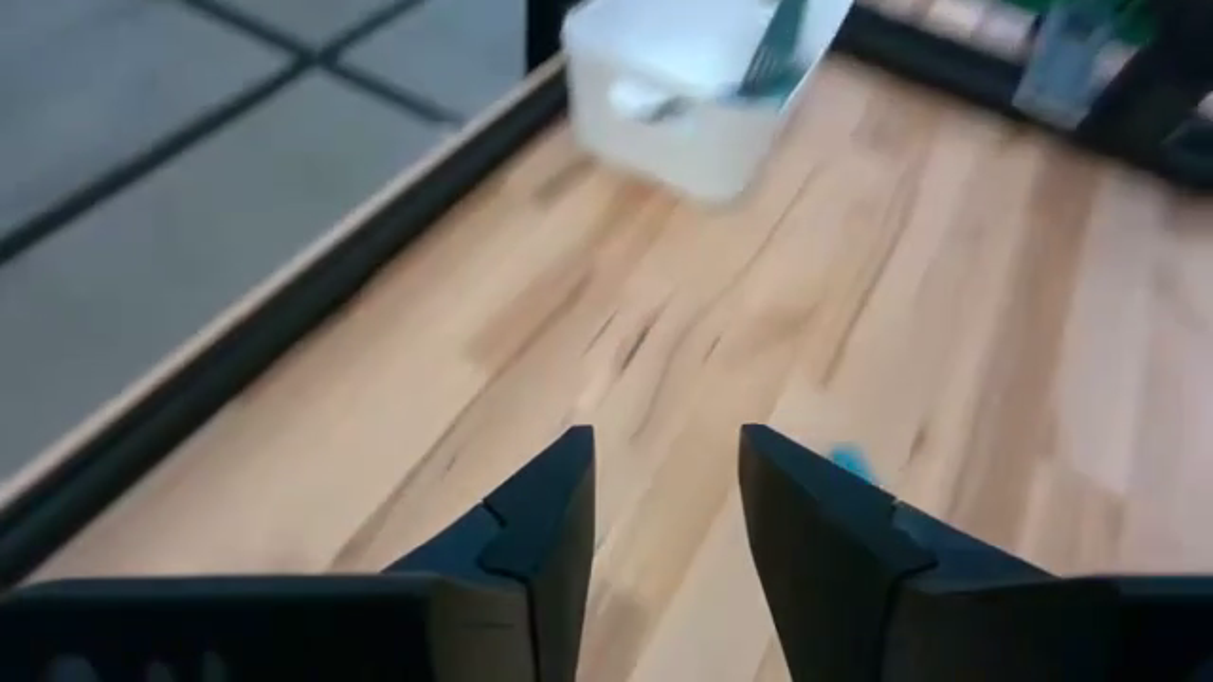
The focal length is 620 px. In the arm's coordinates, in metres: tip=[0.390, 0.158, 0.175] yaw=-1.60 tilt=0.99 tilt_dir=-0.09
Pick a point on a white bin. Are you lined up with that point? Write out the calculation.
White bin: at (647, 88)
Where the gripper would land, going straight down: (596, 651)
Error right in the image ≈ 0.018 m
Error up in the image ≈ 0.284 m
Image right, in the arm's axes = (cos(yaw), sin(yaw)) = (cos(-1.60), sin(-1.60)) = (-0.029, -1.000)
Image up, in the arm's axes = (-sin(yaw), cos(yaw)) = (1.000, -0.029)
Move = error right · image right + error up · image up = 0.018 · (-0.029, -1.000) + 0.284 · (1.000, -0.029) = (0.283, -0.026) m
Goal = tip + move = (0.390, 0.158) + (0.283, -0.026) = (0.673, 0.132) m
Distance to move = √(0.283² + (-0.026)²) = 0.284 m
Lined up (within 0.02 m)? 0.284 ≥ 0.02, so no
